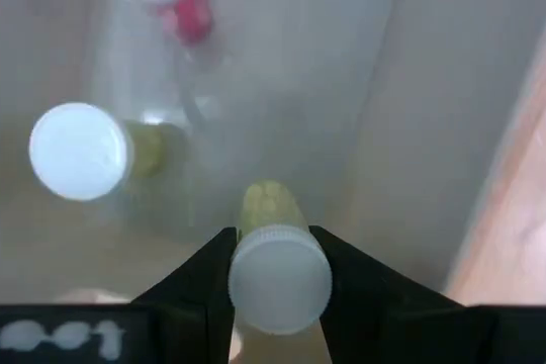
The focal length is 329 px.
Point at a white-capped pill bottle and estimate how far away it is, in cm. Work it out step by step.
Location: (279, 278)
Edges: (235, 250), (330, 268)
Apparent size = √((330 − 235)² + (268 − 250)²) = 97 px
Actual size ≈ 2.4 cm
Distance from the camera = focal length × actual size ÷ apparent size = 329 × 2.4 ÷ 97 = 8.1 cm
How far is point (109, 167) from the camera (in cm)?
9.8
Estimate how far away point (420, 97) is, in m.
0.15
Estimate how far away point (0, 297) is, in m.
0.17
